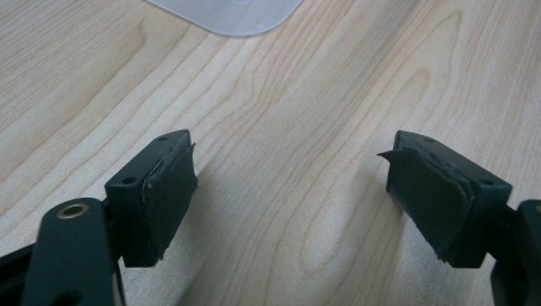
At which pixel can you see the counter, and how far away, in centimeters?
(287,128), 11.4 centimeters

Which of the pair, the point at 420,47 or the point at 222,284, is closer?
the point at 222,284

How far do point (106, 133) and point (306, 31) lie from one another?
0.340 ft

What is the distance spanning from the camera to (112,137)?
0.112m

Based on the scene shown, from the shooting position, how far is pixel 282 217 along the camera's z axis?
0.099 m

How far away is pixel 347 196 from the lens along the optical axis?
0.102 meters

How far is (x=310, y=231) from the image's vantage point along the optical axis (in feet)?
0.318

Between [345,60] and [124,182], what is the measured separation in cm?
10.8

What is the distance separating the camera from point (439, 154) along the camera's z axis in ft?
0.242

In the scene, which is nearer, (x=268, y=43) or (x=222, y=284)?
(x=222, y=284)

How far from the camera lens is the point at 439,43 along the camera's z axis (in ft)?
0.444

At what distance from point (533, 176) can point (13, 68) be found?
0.227 metres

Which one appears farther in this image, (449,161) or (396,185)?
(396,185)

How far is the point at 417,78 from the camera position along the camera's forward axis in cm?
12.6

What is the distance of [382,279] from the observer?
0.296ft

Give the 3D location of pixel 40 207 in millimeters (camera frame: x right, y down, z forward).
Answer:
(-84, 20, 100)

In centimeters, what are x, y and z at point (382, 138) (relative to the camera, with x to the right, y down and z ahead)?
(4.5, -0.6, 11.3)

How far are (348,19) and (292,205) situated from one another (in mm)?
103
